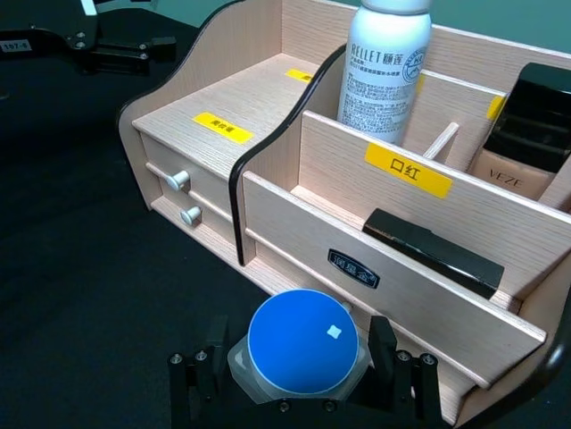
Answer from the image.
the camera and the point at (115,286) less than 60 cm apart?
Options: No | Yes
Yes
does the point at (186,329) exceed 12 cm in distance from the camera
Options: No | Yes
Yes
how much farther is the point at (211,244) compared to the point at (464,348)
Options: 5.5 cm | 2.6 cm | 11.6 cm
11.6 cm
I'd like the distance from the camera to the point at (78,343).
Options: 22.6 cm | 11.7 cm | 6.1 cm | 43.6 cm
22.6 cm
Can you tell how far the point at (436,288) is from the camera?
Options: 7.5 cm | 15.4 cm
15.4 cm
